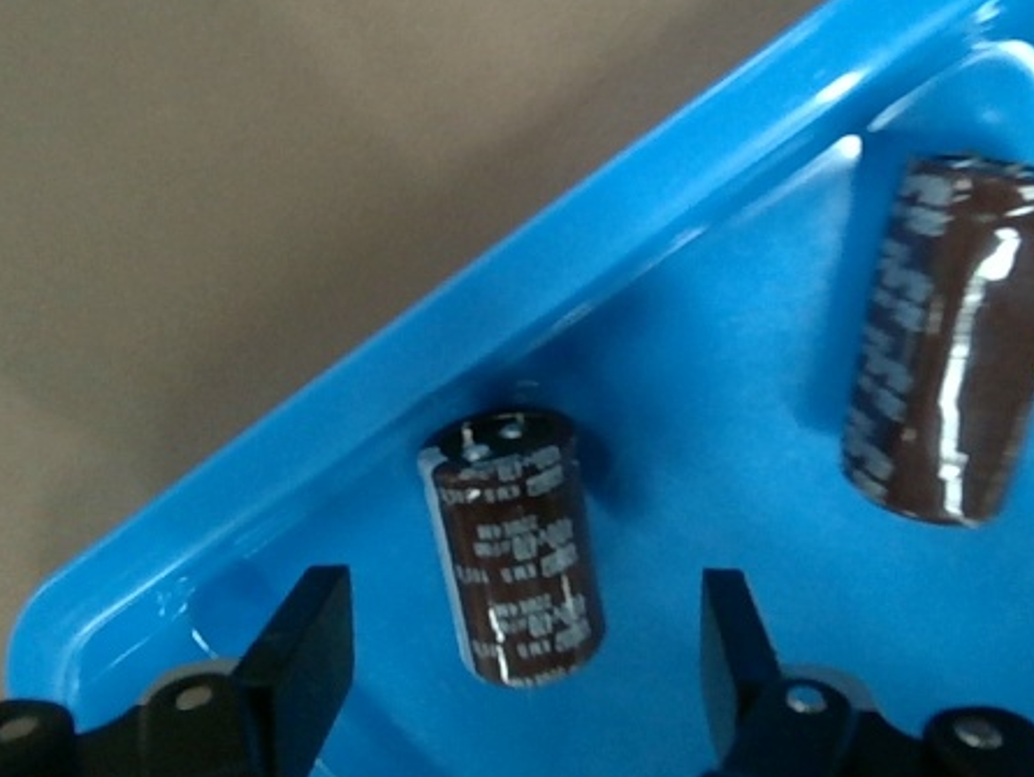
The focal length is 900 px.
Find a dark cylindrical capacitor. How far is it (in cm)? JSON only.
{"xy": [977, 249], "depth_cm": 14.2}
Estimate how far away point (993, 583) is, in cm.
19.0
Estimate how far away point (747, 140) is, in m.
0.139
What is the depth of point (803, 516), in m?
0.188
